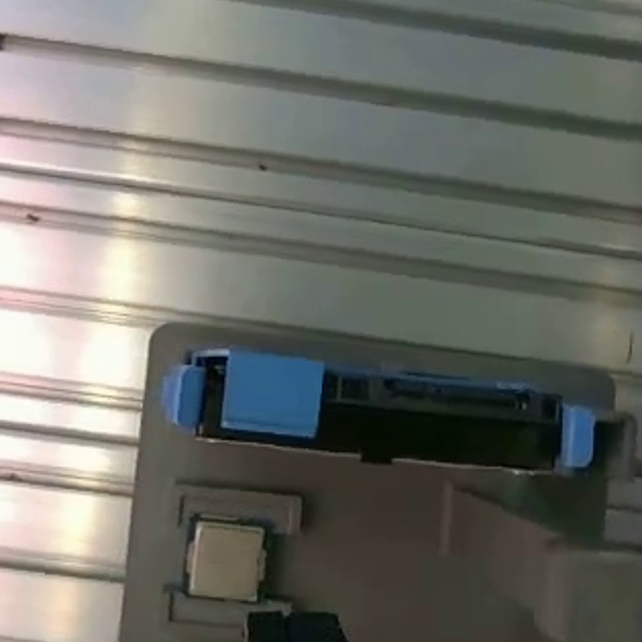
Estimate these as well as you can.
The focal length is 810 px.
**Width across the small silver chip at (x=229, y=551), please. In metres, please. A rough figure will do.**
Approximately 0.03 metres.

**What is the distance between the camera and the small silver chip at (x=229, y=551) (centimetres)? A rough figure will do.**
Approximately 35 centimetres.

